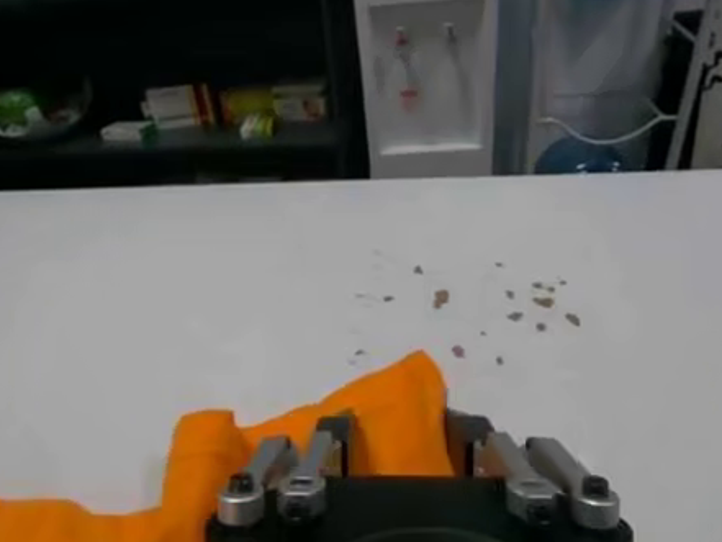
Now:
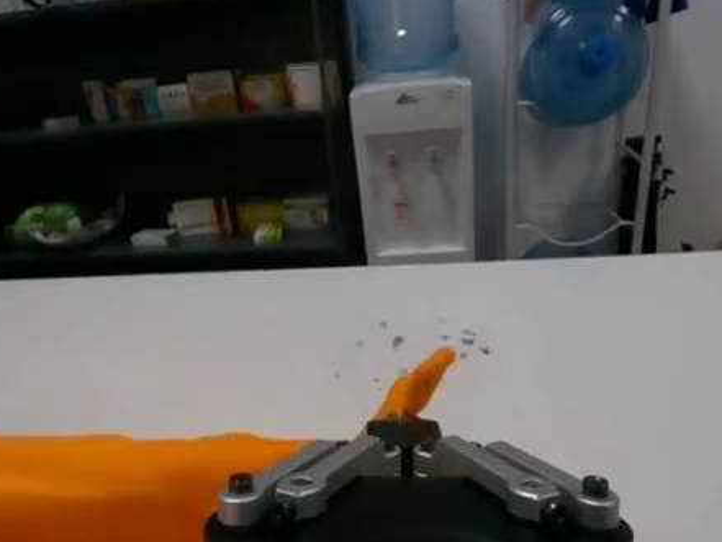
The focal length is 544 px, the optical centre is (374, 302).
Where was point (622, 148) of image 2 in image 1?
[669, 24]
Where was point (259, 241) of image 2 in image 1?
[246, 136]
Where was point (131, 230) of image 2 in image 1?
[101, 122]
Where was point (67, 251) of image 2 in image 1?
[29, 146]
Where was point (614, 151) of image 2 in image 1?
[658, 28]
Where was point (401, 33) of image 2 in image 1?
out of view
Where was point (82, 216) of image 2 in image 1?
[42, 106]
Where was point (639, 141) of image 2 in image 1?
[695, 17]
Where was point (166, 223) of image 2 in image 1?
[140, 114]
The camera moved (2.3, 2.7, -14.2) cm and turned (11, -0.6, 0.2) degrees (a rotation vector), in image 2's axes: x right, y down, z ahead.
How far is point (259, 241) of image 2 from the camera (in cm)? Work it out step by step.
Same point in image 1: (246, 136)
Lens distortion: small
Without the rotation = (246, 136) rotated by (-11, 0.6, -0.2) degrees = (256, 246)
Parallax in y = 246 - 241 = 5 px, too small to triangulate
Depth: about 162.7 cm
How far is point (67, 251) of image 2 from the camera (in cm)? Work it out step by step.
Same point in image 1: (29, 146)
Lens distortion: small
Without the rotation = (29, 146) rotated by (-11, 0.6, -0.2) degrees = (48, 256)
Parallax in x = 48 - 67 = -19 px
Pixels from centre = 48 - 374 = -326 px
Depth = (focal length * move right - pixels from centre * move ahead) / parallax = (544 * 2.3 - (-326) * (-14.2)) / (-19) = (1251.2 - 4629.2) / (-19) = -3378 / (-19) = 177.8 cm
